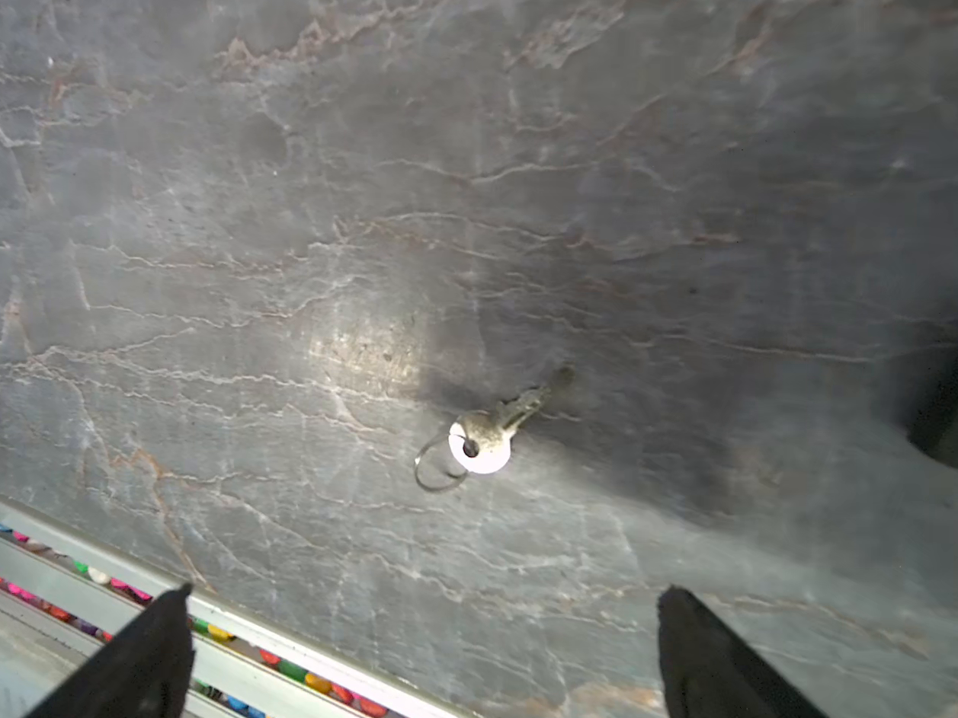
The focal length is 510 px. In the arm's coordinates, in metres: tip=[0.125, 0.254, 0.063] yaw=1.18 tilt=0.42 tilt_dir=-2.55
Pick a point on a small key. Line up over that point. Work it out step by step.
Small key: at (480, 435)
Spot straight below the gripper: (485, 474)
Offset right in the picture ~ -0.001 m
Offset up in the picture ~ 0.011 m
Picture right, in the arm's axes = (cos(yaw), sin(yaw)) = (cos(1.18), sin(1.18)) = (0.381, 0.925)
Picture up, in the arm's axes = (-sin(yaw), cos(yaw)) = (-0.925, 0.381)
Move = offset right * picture right + offset up * picture up = -0.001 * (0.381, 0.925) + 0.011 * (-0.925, 0.381) = (-0.011, 0.003) m
New position = tip + move = (0.125, 0.254) + (-0.011, 0.003) = (0.114, 0.257) m
Length of the move = sqrt((-0.011)**2 + 0.003**2) = 0.011 m
Lined up before the move (within 0.02 m)? 0.011 < 0.02, so yes
